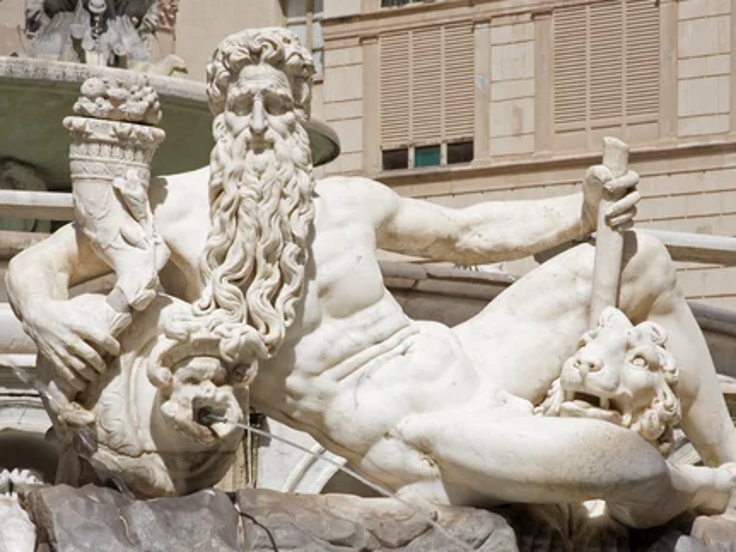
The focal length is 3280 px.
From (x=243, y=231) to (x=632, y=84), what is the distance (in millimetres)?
32057

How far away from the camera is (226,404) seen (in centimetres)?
723

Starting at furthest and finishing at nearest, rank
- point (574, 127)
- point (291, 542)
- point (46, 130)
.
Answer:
point (574, 127) > point (46, 130) > point (291, 542)

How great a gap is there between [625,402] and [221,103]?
3.91 ft

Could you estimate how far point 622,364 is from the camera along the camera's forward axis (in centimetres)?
766

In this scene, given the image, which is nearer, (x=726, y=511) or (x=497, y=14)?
(x=726, y=511)

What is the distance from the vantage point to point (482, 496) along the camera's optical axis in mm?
7536

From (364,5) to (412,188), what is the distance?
108 inches

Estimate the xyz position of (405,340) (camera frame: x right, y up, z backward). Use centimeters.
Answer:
(9, -15, -776)

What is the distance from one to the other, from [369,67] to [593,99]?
159 inches

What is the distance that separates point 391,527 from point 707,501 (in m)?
0.98

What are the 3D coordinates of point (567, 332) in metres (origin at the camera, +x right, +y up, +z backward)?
(0.49, -0.14, -7.99)

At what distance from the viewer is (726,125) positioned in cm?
3801

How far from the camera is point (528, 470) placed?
732 cm

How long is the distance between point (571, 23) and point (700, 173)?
3020 millimetres

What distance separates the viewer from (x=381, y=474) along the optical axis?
7.64m

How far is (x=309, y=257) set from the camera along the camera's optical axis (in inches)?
302

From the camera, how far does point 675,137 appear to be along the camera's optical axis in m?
38.5

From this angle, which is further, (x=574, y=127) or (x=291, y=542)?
(x=574, y=127)

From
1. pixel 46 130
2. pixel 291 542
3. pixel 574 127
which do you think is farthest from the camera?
pixel 574 127

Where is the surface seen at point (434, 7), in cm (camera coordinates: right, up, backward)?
(85, 341, -4175)

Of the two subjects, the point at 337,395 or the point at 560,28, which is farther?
the point at 560,28

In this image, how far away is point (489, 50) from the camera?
41103 millimetres
